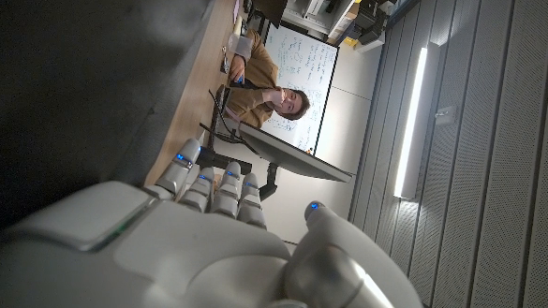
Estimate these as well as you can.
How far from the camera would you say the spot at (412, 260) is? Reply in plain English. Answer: The spot at (412, 260) lies at roughly 5.1 ft from the camera.
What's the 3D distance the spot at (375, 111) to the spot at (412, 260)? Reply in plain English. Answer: As the crow flies, the spot at (375, 111) to the spot at (412, 260) is 4.8 ft.
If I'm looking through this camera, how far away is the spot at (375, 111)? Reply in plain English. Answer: The distance from the camera to the spot at (375, 111) comes out to 8.0 ft.
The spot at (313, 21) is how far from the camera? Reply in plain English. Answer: From the lens, the spot at (313, 21) is about 7.4 ft away.
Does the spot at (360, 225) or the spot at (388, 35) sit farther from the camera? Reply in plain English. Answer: Of the spot at (360, 225) and the spot at (388, 35), the one with the larger depth is the spot at (388, 35).
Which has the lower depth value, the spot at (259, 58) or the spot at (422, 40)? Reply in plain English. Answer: Of the spot at (259, 58) and the spot at (422, 40), the one in front from the camera's view is the spot at (259, 58).
